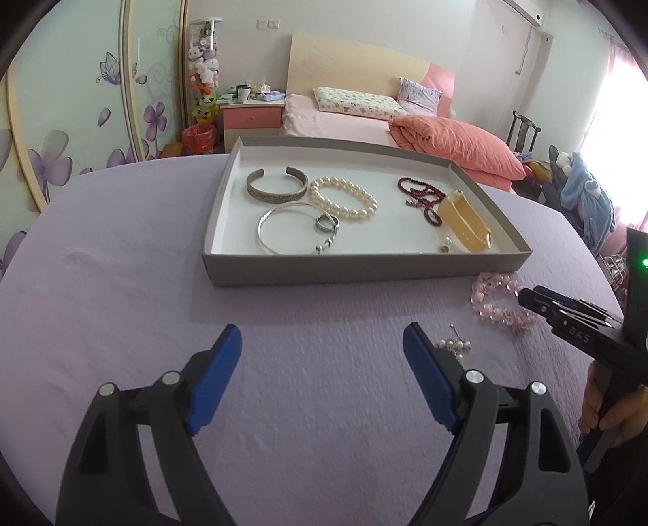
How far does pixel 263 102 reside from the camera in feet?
4.81

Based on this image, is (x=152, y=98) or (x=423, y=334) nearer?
(x=423, y=334)

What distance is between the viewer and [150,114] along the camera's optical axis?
108.0cm

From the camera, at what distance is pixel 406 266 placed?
183mm

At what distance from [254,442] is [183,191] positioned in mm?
256

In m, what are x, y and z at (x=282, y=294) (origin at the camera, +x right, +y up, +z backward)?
(-0.029, -0.022, -0.177)

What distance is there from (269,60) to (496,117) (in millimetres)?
2422

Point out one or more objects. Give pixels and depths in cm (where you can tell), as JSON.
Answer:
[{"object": "thin bangle", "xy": [298, 229]}, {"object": "tray", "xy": [365, 269], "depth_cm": 17.9}, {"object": "pearl bracelet", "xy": [344, 198]}, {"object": "silver cuff", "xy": [276, 188], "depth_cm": 25.9}, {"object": "yellow watch", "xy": [466, 223]}, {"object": "orange quilt", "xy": [458, 142], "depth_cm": 93.9}]

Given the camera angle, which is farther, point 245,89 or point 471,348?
point 245,89

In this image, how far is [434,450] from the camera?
113 millimetres

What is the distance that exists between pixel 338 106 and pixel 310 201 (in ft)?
5.02

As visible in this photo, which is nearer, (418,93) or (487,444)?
(487,444)

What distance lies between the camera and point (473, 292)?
0.651 feet

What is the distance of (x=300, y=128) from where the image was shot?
3.876 feet

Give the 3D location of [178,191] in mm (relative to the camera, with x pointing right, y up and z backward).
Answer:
(-165, 82, -242)

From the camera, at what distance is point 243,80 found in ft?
4.97

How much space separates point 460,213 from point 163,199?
352mm

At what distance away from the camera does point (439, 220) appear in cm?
26.2
